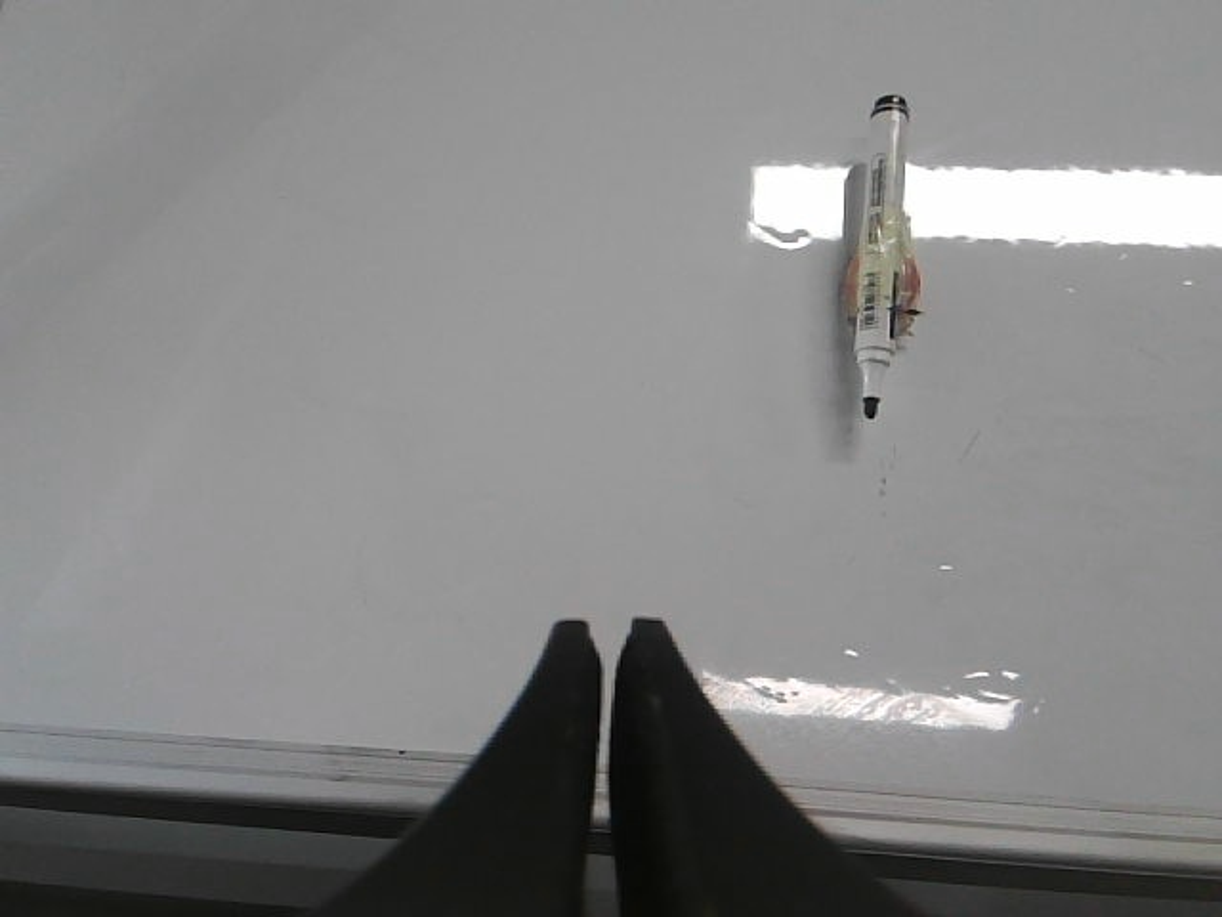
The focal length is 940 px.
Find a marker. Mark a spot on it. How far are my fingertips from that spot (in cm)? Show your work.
Where the fingertips would meet: pixel (609, 688), depth: about 11.6 cm
Marker: pixel (884, 281), depth: about 35.9 cm
Ahead = object depth - fingertip depth = 35.9 - 11.6 = 24.3 cm
Right of the fingertips: about 10.4 cm
Down from the fingertips: about -8.6 cm
Straight-line distance = sqrt(ahead^2 + right^2 + down^2) = sqrt(24.3^2 + 10.4^2 + (-8.6)^2) = 27.8 cm
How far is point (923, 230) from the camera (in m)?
0.40
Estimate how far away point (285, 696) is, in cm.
33.6
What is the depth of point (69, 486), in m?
0.36
